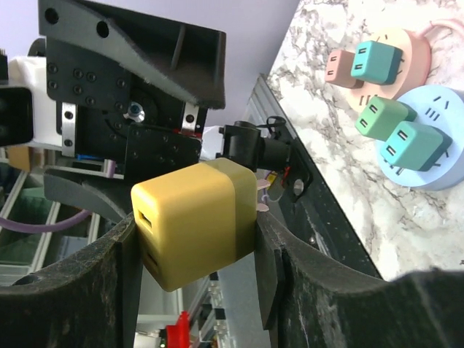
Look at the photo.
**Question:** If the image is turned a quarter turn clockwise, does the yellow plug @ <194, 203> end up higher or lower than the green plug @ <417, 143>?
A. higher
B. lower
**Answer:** A

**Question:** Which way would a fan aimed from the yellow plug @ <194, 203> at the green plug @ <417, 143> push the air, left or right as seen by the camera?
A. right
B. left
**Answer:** A

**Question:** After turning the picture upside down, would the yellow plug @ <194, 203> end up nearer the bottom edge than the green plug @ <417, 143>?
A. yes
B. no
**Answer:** B

